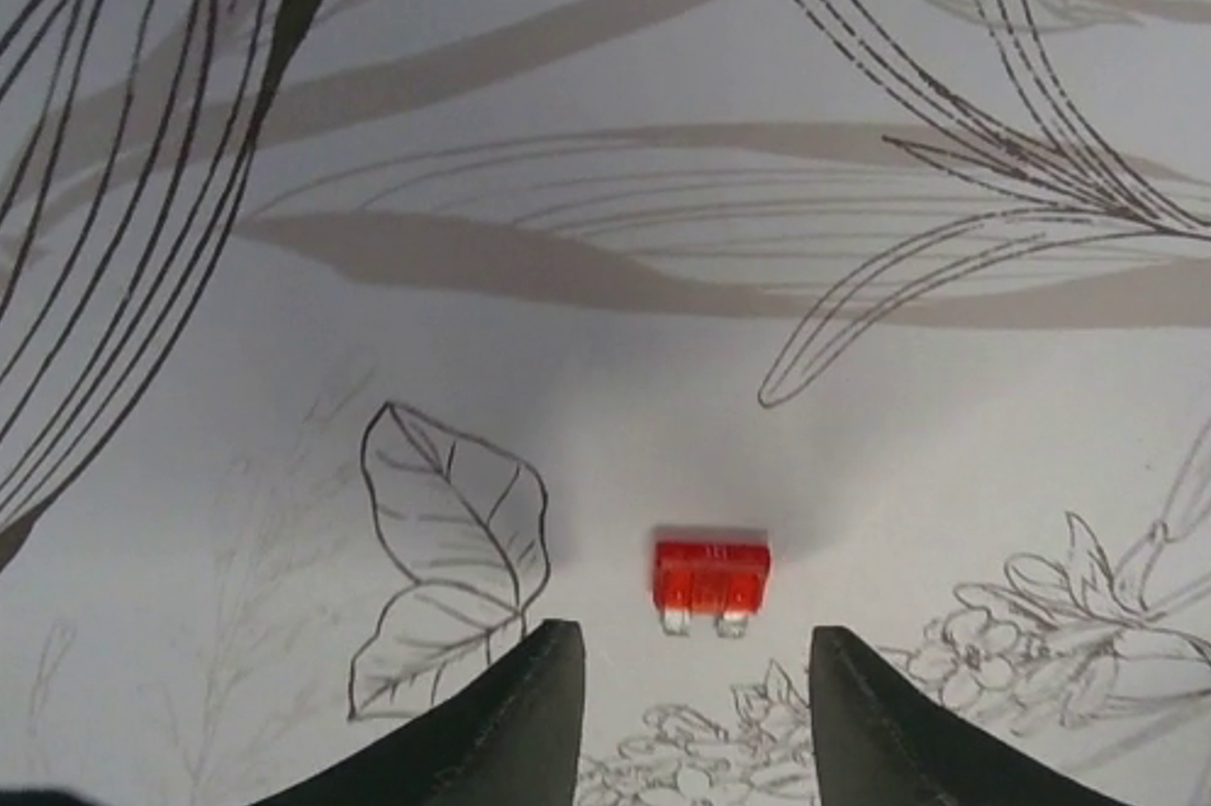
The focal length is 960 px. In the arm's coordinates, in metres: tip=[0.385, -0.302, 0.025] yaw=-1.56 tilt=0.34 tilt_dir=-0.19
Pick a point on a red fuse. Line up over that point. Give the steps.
Red fuse: at (712, 578)
Spot straight below the gripper: (662, 593)
Error right in the image ≈ 0.008 m
Error up in the image ≈ 0.003 m
Image right, in the arm's axes = (cos(yaw), sin(yaw)) = (cos(-1.56), sin(-1.56)) = (0.011, -1.000)
Image up, in the arm's axes = (-sin(yaw), cos(yaw)) = (1.000, 0.011)
Move = error right · image right + error up · image up = 0.008 · (0.011, -1.000) + 0.003 · (1.000, 0.011) = (0.003, -0.008) m
Target = tip + move = (0.385, -0.302) + (0.003, -0.008) = (0.388, -0.310) m
Length of the move = √(0.003² + (-0.008)²) = 0.009 m
Lined up to begin with (within 0.02 m)? 0.009 < 0.02, so yes
